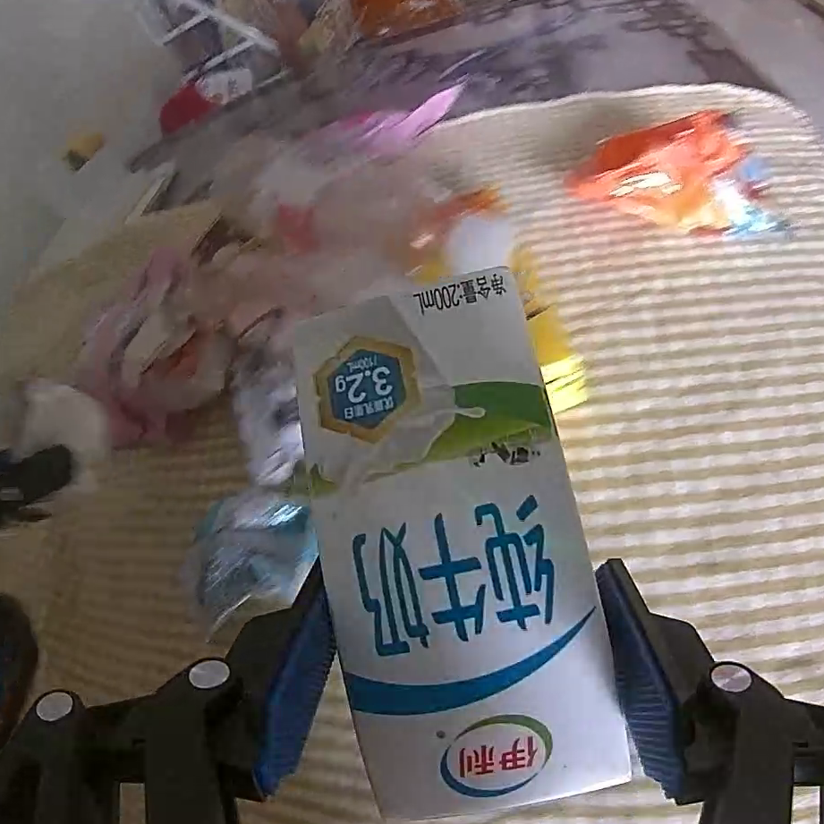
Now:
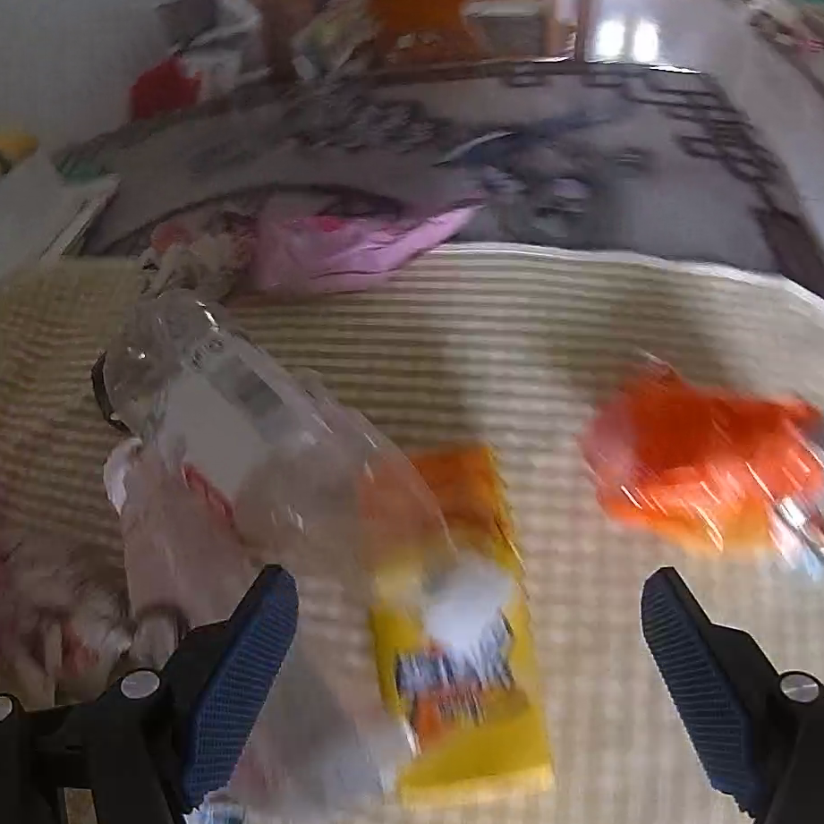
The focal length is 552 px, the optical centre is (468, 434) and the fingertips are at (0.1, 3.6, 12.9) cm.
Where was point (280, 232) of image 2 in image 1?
[321, 133]
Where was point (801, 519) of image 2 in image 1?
[735, 188]
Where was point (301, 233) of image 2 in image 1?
[335, 132]
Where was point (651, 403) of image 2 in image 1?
[606, 150]
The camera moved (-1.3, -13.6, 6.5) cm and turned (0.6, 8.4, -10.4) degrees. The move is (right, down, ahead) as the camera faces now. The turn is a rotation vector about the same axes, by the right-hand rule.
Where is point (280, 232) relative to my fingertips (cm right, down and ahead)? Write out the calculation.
In image 1: (321, 133)
Lens distortion: too large to triangulate
Depth by eye ≈ 29.8 cm
Right of the camera ≈ -11.1 cm
Down from the camera ≈ -12.0 cm
Offset = (right, down, depth) − fingertips = (-11.1, -12.0, 29.8) − (0.1, 3.6, 12.9) = (-11.2, -15.6, 16.9) cm
If I closed now, would that point be between the fingertips? no
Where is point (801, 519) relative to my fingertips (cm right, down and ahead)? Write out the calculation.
In image 1: (735, 188)
Lens distortion: too large to triangulate
Depth by eye ≈ 19.1 cm
Right of the camera ≈ 13.4 cm
Down from the camera ≈ 3.4 cm
Offset = (right, down, depth) − fingertips = (13.4, 3.4, 19.1) − (0.1, 3.6, 12.9) = (13.3, -0.2, 6.2) cm
If I closed now, would that point be between the fingertips? no
